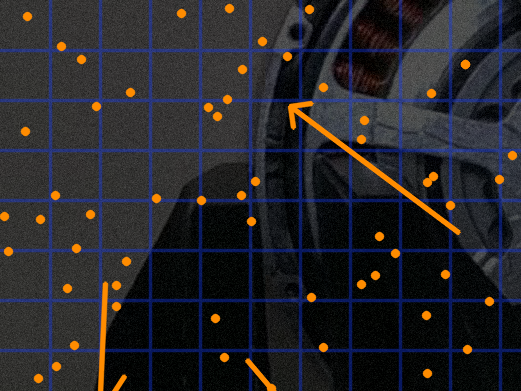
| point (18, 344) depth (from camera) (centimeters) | 13 |
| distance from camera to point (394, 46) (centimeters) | 11 |
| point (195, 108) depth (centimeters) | 13 |
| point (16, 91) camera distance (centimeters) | 12 |
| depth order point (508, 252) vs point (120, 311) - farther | point (508, 252) |
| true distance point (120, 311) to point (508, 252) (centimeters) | 6 |
